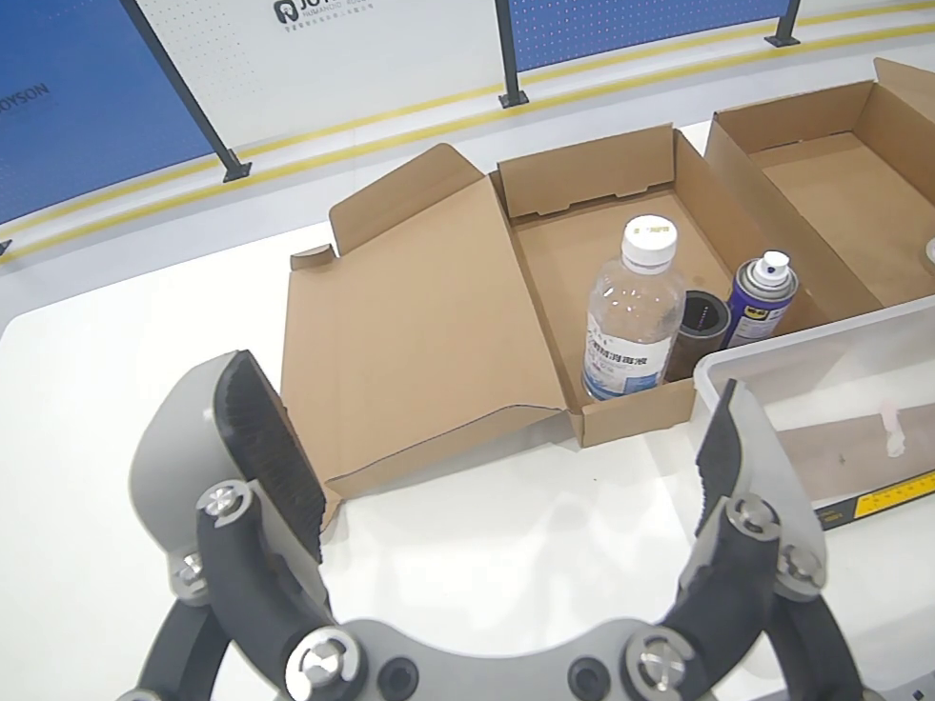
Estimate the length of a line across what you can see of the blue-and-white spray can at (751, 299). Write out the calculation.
Actual size ~ 3.9 cm
Endpoints: (731, 294), (785, 308)
Size in the image = sqrt((785 - 731)**2 + (308 - 294)**2) = 56 px
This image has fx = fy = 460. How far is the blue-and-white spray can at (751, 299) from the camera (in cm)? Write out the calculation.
Distance from the camera = focal length * actual size / size in the image = 460 * 3.9 / 56 = 32.0 cm
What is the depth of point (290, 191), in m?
2.17
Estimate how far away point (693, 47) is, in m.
2.31
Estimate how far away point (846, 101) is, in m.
0.52
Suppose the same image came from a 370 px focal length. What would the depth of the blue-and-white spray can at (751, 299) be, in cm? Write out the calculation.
Distance from the camera = focal length * actual size / size in the image = 370 * 3.9 / 56 = 25.8 cm
